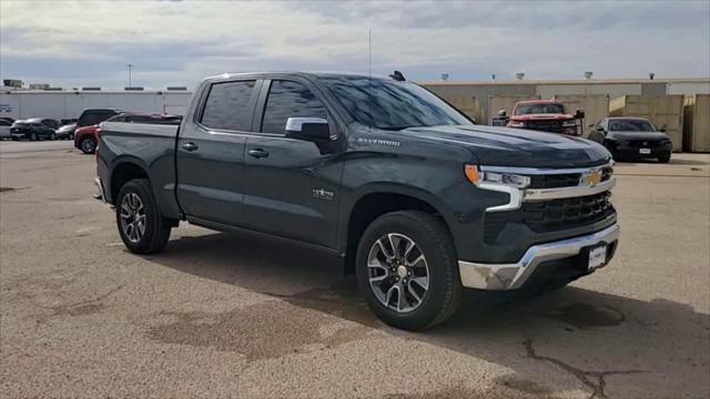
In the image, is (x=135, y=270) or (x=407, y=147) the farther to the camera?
(x=135, y=270)

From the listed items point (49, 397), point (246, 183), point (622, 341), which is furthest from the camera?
point (246, 183)

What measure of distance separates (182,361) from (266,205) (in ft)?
5.86

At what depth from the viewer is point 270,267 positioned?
21.6 ft

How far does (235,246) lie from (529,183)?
4311mm

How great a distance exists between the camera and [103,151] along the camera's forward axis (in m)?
7.45

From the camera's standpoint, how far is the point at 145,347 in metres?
4.38

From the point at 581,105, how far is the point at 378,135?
86.5 feet

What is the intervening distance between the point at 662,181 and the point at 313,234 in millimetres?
12222

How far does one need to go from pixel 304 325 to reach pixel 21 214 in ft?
24.0

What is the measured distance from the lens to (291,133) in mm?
5059

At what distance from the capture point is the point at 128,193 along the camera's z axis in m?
7.07

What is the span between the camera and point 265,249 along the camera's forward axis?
7398mm

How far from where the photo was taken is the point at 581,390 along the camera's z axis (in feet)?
12.2

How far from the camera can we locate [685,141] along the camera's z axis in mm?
28016

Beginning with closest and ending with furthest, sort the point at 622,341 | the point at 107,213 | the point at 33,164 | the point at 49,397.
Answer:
1. the point at 49,397
2. the point at 622,341
3. the point at 107,213
4. the point at 33,164

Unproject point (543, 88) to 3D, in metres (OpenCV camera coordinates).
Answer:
(12.07, -7.16, 41.53)

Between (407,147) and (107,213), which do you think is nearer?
(407,147)

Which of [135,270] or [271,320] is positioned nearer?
[271,320]

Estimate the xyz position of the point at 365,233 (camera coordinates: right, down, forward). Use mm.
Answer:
(79, 253, 4836)

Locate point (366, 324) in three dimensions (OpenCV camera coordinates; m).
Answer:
(0.09, 0.94, 4.86)

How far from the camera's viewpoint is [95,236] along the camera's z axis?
828 cm

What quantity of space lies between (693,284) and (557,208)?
245cm
